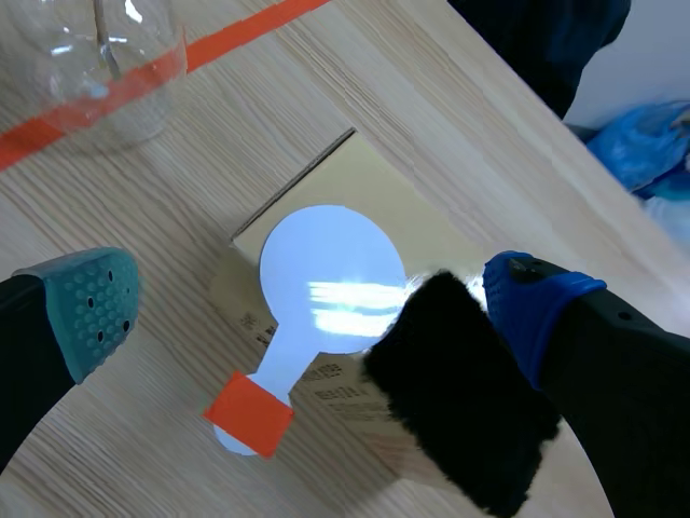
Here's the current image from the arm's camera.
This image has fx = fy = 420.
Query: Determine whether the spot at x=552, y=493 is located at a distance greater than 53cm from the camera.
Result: No.
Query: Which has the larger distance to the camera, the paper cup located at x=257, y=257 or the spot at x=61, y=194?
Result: I'd need a view that shows the paper cup, and this one doesn't.
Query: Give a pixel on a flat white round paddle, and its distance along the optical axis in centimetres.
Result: x=329, y=280, 19.5cm
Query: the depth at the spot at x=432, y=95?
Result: 41.3cm.
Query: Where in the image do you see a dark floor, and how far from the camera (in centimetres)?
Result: This image doesn't seem to have a dark floor in it.
